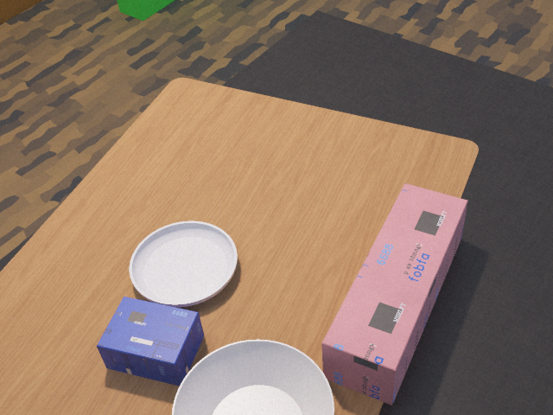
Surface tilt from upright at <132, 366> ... 0°
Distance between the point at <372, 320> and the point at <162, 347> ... 19.6 centimetres
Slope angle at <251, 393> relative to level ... 0°
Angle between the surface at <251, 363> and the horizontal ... 53°
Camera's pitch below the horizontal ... 46°
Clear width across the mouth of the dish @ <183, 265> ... 11.1 centimetres
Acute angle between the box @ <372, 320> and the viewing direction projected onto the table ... 31°
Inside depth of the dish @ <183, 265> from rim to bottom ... 1.3 centimetres
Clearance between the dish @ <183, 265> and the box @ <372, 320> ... 13.3 centimetres
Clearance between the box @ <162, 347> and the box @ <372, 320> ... 12.8 centimetres
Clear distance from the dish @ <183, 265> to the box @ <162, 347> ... 1.6 centimetres
